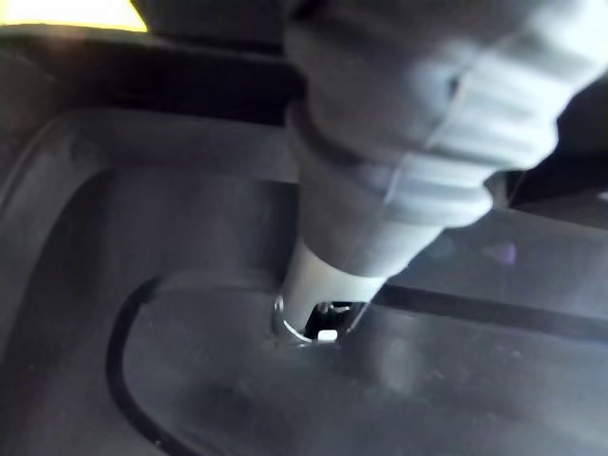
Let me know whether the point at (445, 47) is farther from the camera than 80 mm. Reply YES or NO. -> NO
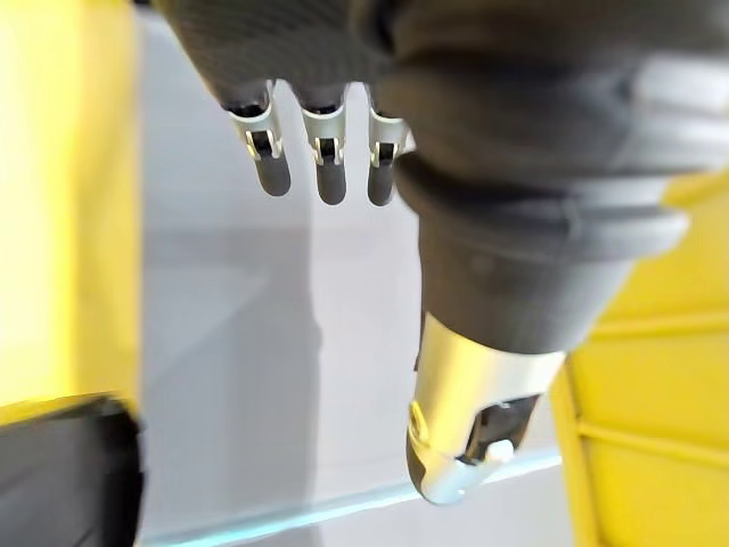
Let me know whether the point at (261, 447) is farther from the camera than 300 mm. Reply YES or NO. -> YES
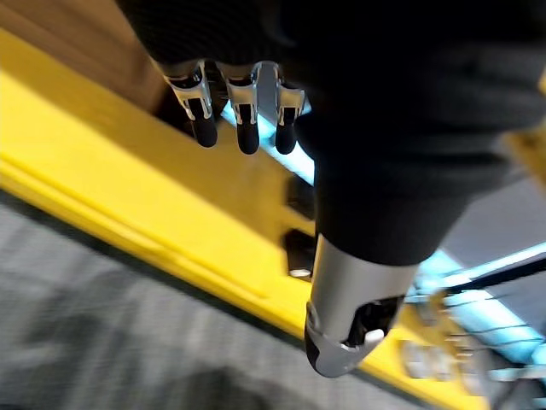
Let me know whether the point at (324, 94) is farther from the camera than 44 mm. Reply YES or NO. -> YES
